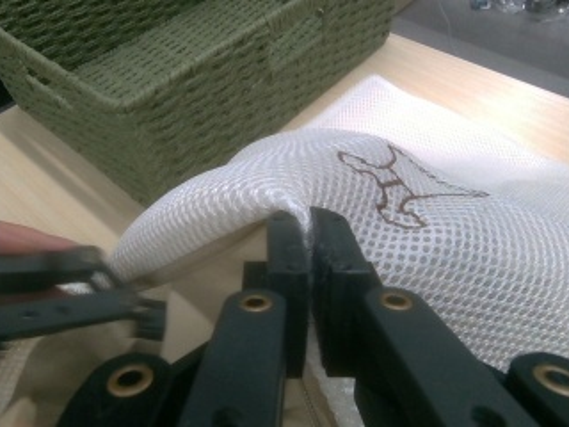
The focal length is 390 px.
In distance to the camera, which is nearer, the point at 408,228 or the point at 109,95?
the point at 408,228

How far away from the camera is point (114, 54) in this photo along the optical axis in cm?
46.5

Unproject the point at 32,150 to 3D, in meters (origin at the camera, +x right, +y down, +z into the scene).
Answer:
(-0.252, -0.063, 0.375)

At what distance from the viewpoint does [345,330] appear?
0.079 m

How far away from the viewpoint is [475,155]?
36.5cm

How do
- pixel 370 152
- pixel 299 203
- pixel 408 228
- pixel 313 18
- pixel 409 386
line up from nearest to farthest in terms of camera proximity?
pixel 409 386, pixel 299 203, pixel 408 228, pixel 370 152, pixel 313 18

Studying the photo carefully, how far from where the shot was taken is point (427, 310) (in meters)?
0.069

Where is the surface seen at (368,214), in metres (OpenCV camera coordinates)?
(0.032, 0.000, 0.148)

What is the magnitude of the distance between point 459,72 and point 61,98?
42.2cm

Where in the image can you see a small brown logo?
(390, 182)

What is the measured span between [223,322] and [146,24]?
52.4cm

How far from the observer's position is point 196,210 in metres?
0.124

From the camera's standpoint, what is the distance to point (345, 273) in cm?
7.7

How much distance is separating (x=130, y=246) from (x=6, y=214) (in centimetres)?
25.3

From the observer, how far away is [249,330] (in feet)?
0.206

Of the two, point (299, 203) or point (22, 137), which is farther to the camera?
point (22, 137)

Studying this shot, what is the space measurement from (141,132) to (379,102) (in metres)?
0.257

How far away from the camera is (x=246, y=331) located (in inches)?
2.45
